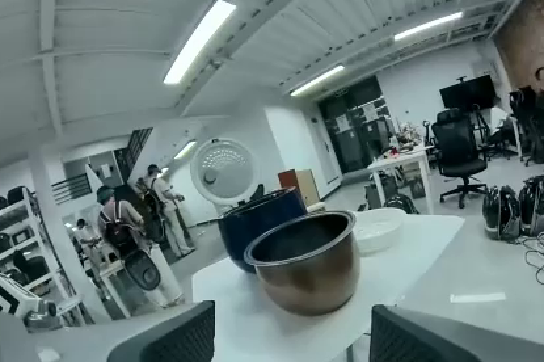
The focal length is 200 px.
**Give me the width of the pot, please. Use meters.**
0.185 m

